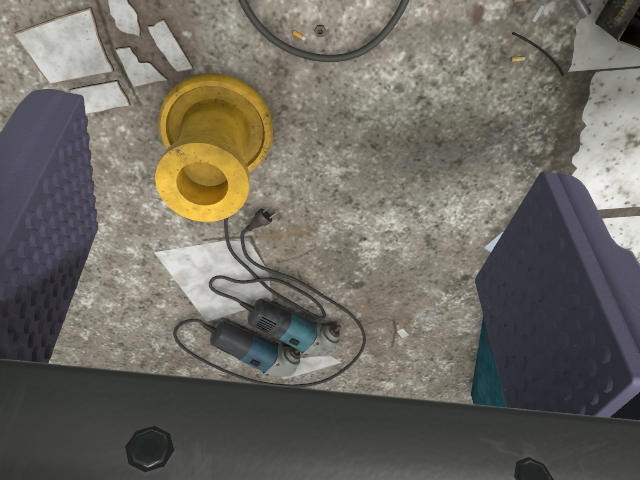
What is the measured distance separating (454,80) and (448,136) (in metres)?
0.11

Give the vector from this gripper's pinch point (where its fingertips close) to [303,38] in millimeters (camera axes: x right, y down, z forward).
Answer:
(-25, -324, 817)

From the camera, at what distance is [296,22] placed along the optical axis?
3.081 ft

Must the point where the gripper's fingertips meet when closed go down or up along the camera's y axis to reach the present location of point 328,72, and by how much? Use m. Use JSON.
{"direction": "up", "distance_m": 0.280}

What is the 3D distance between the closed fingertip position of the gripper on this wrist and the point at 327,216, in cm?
104.9

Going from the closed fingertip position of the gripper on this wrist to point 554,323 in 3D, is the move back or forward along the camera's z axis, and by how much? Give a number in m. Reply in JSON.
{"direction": "back", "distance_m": 0.019}

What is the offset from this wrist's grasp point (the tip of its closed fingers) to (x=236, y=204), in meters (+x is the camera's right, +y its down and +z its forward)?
(-0.131, -0.048, 0.786)

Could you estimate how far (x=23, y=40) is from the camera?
940mm

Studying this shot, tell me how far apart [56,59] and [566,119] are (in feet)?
2.96

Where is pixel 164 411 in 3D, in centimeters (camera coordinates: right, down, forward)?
(-1.7, 1.9, 6.3)

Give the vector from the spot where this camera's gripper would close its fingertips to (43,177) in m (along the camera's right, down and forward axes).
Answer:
(-0.043, -0.001, -0.037)

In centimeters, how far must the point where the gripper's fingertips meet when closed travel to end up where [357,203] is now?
103.5

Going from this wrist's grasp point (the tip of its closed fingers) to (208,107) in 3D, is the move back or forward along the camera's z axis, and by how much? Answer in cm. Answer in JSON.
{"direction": "forward", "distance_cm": 85.2}

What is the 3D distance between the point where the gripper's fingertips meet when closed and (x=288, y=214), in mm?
1045

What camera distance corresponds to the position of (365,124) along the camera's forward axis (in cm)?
105.4

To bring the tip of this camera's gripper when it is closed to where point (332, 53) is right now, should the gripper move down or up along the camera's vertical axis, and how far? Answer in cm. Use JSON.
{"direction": "up", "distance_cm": 30.7}

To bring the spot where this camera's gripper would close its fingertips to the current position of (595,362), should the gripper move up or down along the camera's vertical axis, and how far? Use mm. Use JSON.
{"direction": "down", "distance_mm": 30}

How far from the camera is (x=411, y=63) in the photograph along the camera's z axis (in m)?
0.99

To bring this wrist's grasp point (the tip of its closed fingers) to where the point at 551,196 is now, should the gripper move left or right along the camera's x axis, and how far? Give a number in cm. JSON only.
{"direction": "right", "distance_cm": 5.1}

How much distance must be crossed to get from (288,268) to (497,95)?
0.56 m
